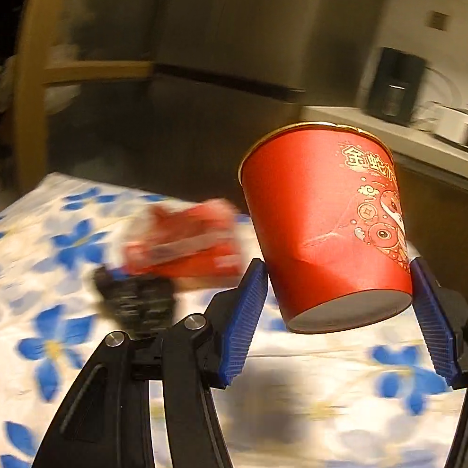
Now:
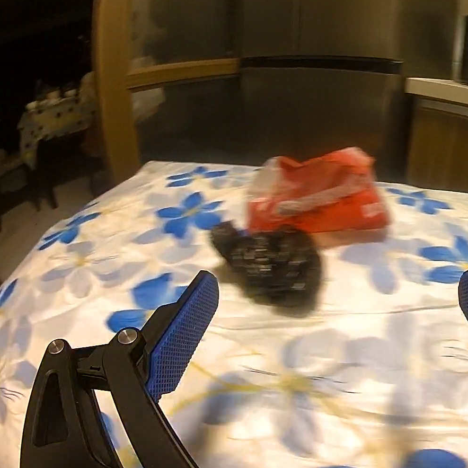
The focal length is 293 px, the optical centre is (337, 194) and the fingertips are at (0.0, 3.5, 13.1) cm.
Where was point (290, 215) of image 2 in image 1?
[156, 261]
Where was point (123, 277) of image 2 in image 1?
[26, 305]
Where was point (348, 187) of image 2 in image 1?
[206, 240]
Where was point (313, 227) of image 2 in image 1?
[176, 272]
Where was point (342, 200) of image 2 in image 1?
[200, 252]
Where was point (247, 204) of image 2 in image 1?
[123, 247]
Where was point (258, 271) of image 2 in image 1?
[127, 316]
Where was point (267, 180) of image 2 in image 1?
[141, 226]
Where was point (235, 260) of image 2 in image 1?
[111, 303]
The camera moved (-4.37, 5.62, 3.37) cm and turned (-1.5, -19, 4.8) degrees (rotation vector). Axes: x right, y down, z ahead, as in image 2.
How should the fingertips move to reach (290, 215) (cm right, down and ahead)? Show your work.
In image 1: (156, 261)
Lens distortion: too large to triangulate
Estimated depth ≈ 27.3 cm
Right of the camera = (x - centre x) * depth / focal length = (290 - 337) * 27.3 / 293 = -4.4 cm
Down from the camera = (y - centre y) * depth / focal length = (215 - 194) * 27.3 / 293 = 2.0 cm
Offset = (right, down, depth) - fingertips = (-4.4, 2.0, 27.3) - (0.0, 3.5, 13.1) = (-4.4, -1.5, 14.2) cm
Would closing now pinch that exact spot? no
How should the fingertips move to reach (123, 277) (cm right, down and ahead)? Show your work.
In image 1: (26, 305)
Lens distortion: too large to triangulate
Estimated depth ≈ 21.3 cm
Right of the camera ≈ -20.2 cm
Down from the camera ≈ 7.8 cm
Offset = (right, down, depth) - fingertips = (-20.2, 7.8, 21.3) - (0.0, 3.5, 13.1) = (-20.2, 4.3, 8.2) cm
Would closing now pinch that exact spot? no
